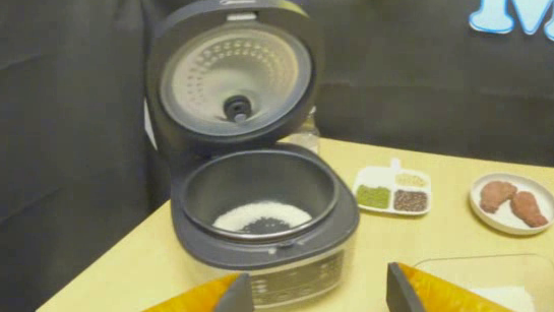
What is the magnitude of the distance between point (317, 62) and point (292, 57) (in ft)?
0.12

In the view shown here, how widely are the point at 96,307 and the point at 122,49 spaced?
2.627 feet

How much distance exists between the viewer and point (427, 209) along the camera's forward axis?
1.909 feet

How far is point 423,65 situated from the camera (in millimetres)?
727

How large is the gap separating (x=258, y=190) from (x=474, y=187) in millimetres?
462

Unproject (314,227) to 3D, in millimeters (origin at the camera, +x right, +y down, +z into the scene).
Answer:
(42, 95, 369)

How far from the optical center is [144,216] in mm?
1055

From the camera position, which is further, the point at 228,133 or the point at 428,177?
the point at 428,177

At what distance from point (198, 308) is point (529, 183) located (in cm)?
76.9

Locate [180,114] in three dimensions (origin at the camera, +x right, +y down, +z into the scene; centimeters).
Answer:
(-14.3, -6.6, 45.8)

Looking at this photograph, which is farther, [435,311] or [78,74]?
[78,74]

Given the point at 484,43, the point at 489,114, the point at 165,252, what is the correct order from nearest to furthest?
the point at 165,252
the point at 484,43
the point at 489,114

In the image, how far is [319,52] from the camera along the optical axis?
1.361 feet

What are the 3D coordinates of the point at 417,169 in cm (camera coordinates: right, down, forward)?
(34.1, 4.3, 74.3)

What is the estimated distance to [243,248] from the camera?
1.146ft

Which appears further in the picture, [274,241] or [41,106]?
[41,106]

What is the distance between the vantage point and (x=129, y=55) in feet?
2.91

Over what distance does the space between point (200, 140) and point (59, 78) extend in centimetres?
56.4

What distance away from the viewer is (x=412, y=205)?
60.0 cm

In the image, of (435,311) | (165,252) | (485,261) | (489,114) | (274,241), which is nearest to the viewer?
(435,311)

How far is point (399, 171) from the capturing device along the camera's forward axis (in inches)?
28.29

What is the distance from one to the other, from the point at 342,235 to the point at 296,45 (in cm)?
28.1

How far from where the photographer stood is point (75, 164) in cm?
81.3
